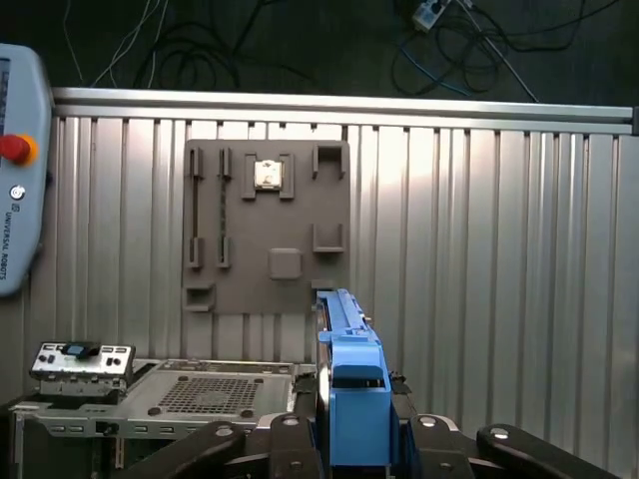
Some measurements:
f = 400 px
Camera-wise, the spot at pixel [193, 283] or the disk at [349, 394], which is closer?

disk at [349, 394]

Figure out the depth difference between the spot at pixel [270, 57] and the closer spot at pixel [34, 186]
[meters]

0.861

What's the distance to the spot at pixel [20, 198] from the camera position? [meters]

0.456

